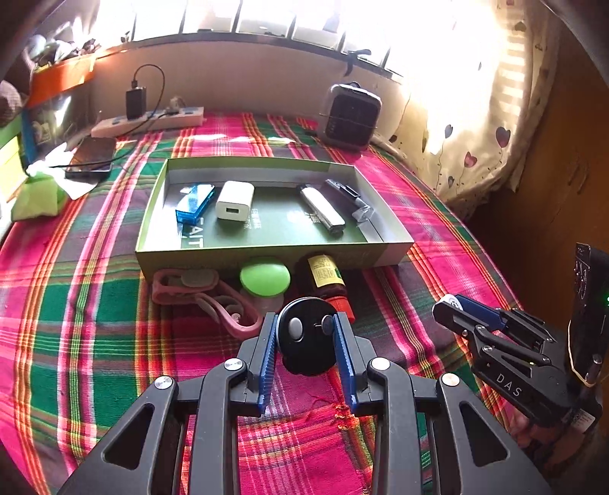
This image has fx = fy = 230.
Q: How far away from the viewer does the shallow green box at pixel (267, 253) sit in cm? Tell me briefly.
A: Estimated at 16.3 centimetres.
Q: What's the distance from my viewpoint to the white lighter at pixel (322, 208) in cm? Tell me briefly.
A: Approximately 24.9 centimetres.
Q: How far into the scene is the black round disc at pixel (305, 343), counting from the camera in cm? Tell me briefly.
A: Maybe 10.9 centimetres.
Q: From this vantage point, how far off is the small black heater at pixel (352, 114) in cm? Answer in a sentence.
A: The small black heater at pixel (352, 114) sits about 39.0 centimetres away.
